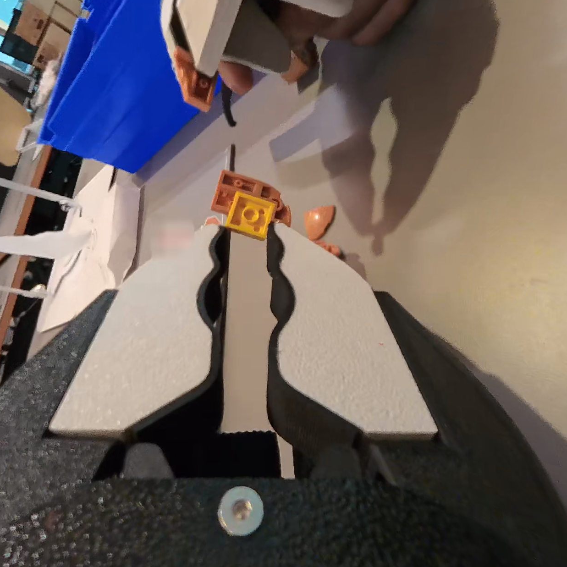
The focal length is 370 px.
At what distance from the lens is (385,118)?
0.617 feet

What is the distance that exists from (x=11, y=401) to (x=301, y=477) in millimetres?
132

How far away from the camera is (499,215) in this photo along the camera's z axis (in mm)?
142

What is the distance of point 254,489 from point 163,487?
0.042ft

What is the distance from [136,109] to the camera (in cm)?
32.0

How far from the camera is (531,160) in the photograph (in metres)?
0.140

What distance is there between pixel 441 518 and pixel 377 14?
0.663ft

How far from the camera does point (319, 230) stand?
194 millimetres

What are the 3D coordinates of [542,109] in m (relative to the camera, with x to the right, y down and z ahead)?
(0.093, -0.064, 0.141)

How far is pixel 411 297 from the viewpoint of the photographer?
15.5 cm

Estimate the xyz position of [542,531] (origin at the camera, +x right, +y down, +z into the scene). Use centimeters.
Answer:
(3.5, 3.4, 5.7)

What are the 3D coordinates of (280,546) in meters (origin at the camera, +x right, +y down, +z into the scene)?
(-0.001, 0.032, 0.048)

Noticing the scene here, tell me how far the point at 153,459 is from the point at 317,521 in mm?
26

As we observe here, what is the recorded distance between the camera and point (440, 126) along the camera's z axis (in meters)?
0.167

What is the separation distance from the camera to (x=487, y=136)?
15.2 cm

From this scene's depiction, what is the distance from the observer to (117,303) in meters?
0.086
